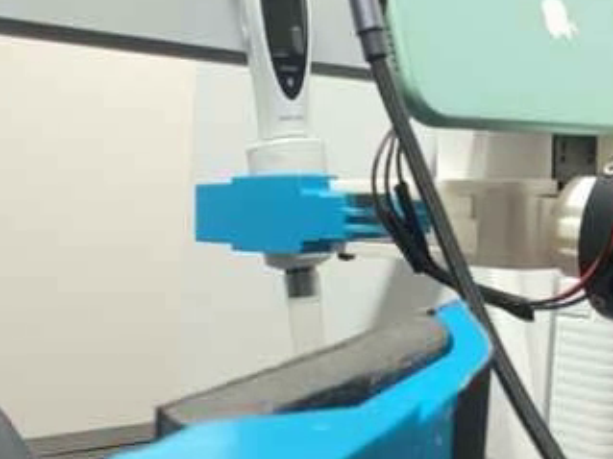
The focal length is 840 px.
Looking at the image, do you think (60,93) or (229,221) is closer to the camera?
(229,221)

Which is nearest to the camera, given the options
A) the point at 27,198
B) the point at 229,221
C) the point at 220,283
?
the point at 229,221

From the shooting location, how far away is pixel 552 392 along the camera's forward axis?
1.550 ft

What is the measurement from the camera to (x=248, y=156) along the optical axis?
387 millimetres

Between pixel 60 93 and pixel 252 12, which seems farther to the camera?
pixel 60 93

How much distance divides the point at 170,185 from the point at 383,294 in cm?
48.0

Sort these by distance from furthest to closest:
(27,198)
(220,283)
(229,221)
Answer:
(27,198), (220,283), (229,221)

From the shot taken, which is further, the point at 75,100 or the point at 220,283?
the point at 75,100

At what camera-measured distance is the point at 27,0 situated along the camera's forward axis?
0.371m

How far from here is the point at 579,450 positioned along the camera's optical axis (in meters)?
0.463

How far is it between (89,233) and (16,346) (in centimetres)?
13.9

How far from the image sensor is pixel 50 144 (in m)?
0.918

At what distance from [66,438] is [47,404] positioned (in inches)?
2.97

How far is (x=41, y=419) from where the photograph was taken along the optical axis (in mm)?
924

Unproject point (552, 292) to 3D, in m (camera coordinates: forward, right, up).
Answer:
(0.467, 0.139, -0.036)

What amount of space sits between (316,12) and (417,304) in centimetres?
20.8

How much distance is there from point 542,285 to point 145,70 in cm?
62.0

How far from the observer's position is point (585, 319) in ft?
1.512

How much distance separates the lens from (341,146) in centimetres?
59.2

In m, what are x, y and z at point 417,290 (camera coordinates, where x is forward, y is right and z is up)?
(0.540, 0.072, -0.040)

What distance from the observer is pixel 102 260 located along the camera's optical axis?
95.0cm

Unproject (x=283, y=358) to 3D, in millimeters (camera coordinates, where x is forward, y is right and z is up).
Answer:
(619, -17, -95)

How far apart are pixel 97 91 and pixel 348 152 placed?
44.6 cm
